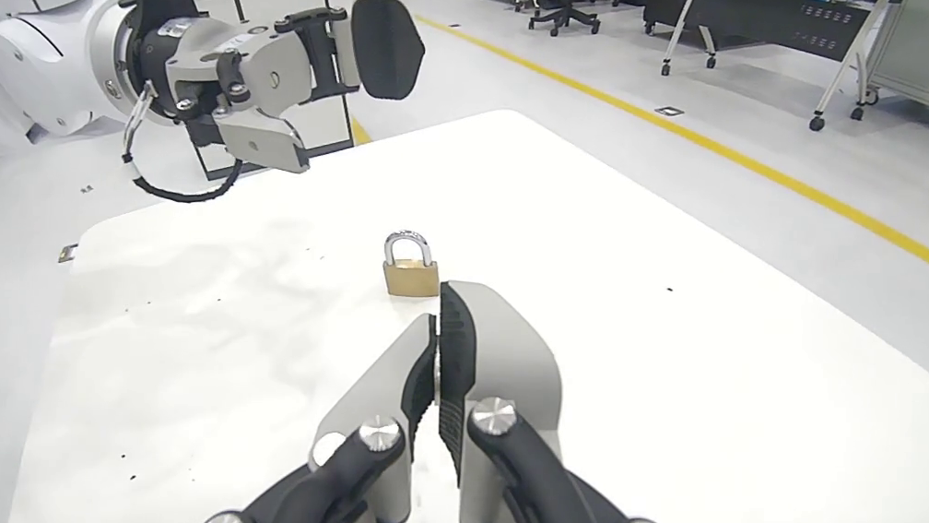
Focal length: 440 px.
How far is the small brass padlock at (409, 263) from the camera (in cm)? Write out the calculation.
Real size ≈ 4.5 cm
Opposite edges: (382, 263), (437, 263)
Size in pixels = 437 − 382 = 55 px
Distance = focal length × real size / size in pixels = 440 × 4.5 / 55 = 36.0 cm
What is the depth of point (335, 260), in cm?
42.7
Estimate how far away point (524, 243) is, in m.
0.411
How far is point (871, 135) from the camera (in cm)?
190.7
